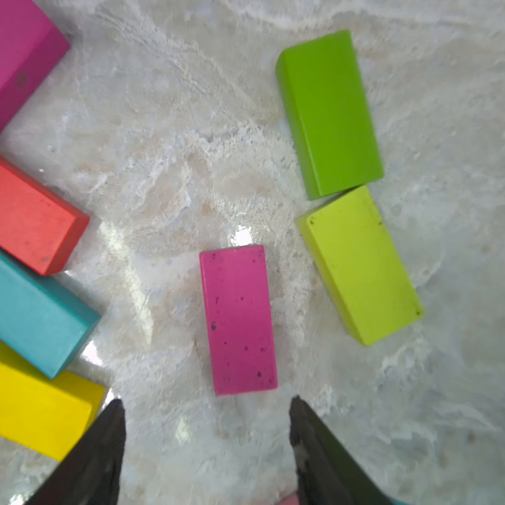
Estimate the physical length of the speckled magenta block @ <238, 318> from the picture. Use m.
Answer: My estimate is 0.06 meters.
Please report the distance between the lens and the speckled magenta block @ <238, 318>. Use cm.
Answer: The speckled magenta block @ <238, 318> sits about 12 centimeters away.
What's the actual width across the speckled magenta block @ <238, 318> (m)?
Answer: 0.03 meters
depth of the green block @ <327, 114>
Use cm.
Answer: It's roughly 12 centimeters from the lens.
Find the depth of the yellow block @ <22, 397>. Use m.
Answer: Depth: 0.13 meters.
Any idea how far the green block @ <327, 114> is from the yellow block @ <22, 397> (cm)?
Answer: About 17 centimeters.
